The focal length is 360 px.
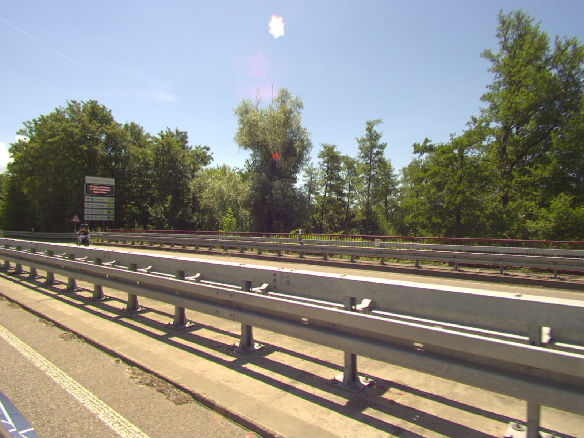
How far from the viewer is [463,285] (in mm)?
10416

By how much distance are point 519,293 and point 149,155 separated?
37359 millimetres

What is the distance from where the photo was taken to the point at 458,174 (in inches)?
942

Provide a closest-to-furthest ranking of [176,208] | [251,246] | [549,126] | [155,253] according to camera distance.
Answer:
[251,246]
[155,253]
[549,126]
[176,208]

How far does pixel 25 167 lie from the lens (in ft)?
149

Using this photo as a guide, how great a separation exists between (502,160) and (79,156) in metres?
40.3

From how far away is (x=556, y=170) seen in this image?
21.9 meters

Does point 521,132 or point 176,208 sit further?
point 176,208

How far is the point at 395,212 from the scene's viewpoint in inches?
1812

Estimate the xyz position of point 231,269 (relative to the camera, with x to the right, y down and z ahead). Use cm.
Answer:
(-231, 186, 1385)

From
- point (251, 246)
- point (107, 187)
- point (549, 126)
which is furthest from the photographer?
point (107, 187)

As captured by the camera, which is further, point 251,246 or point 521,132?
point 521,132

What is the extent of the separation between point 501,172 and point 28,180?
171 ft

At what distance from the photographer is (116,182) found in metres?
39.5

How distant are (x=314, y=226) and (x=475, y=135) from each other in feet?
63.3

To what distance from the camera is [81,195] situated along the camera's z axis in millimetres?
41893

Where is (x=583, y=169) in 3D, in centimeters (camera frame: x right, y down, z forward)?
(1721, -281, 2177)

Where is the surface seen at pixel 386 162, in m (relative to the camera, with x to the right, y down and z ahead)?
(9.67, -5.61, 37.48)

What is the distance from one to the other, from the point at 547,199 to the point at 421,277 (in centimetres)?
1584

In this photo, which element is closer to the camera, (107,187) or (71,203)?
(71,203)

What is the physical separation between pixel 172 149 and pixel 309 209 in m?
15.4

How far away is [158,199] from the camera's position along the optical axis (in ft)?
119

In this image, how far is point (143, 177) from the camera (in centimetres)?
4181
